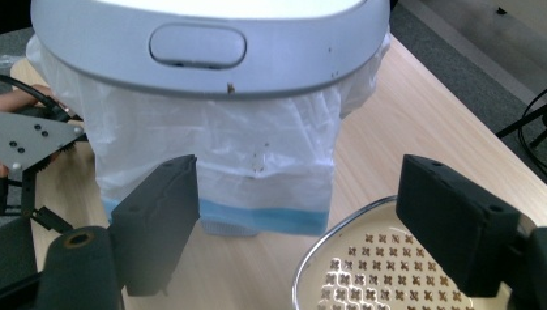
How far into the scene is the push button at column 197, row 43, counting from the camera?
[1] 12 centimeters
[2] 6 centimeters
[1] 12 centimeters
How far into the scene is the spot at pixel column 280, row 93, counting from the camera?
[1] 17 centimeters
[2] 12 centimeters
[2] 12 centimeters
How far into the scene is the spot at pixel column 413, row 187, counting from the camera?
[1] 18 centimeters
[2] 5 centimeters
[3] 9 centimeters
[3] 9 centimeters
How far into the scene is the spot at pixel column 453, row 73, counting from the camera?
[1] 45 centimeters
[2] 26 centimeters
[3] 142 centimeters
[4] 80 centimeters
[3] 142 centimeters
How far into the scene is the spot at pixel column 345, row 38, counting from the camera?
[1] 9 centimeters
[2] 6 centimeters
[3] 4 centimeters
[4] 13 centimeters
[4] 13 centimeters
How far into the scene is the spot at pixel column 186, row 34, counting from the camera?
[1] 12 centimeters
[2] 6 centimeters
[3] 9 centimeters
[1] 12 centimeters
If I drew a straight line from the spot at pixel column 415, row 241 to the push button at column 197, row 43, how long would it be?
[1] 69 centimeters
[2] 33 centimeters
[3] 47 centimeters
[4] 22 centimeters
[4] 22 centimeters
